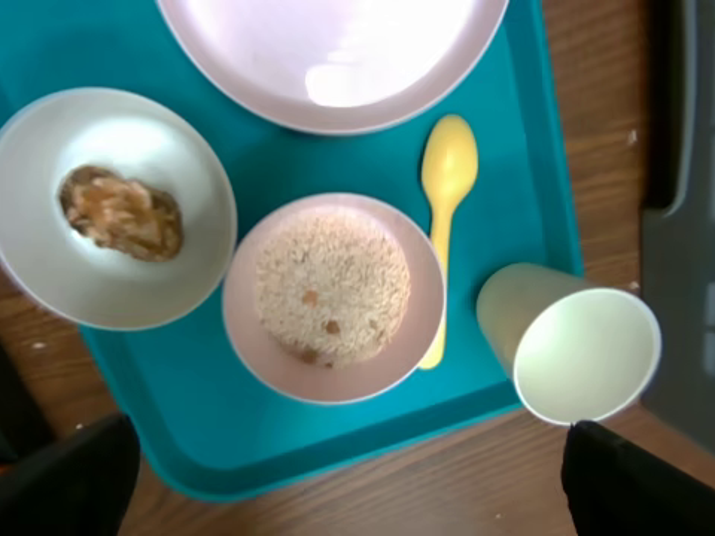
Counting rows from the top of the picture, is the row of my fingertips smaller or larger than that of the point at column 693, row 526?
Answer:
smaller
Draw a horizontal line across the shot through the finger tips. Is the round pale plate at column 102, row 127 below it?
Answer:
no
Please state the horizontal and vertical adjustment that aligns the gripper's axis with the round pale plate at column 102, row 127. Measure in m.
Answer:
left 0.129 m, up 0.029 m
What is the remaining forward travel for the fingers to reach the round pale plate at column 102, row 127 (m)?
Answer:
0.184 m
